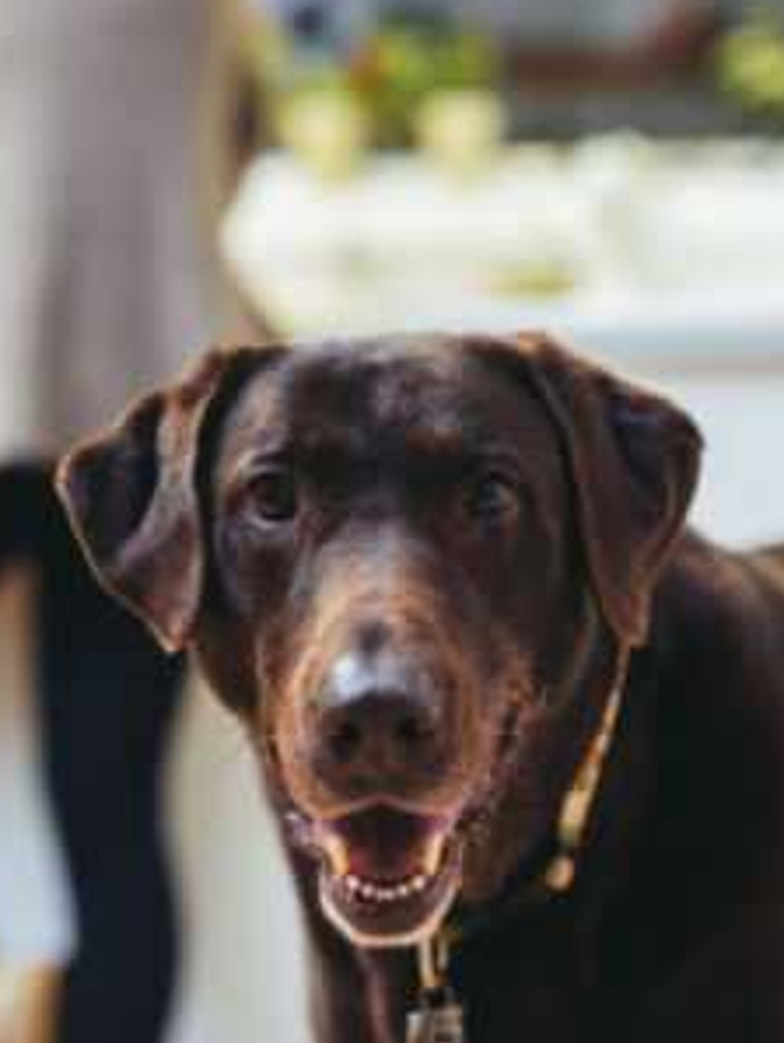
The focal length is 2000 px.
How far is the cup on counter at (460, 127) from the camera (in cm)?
321.7
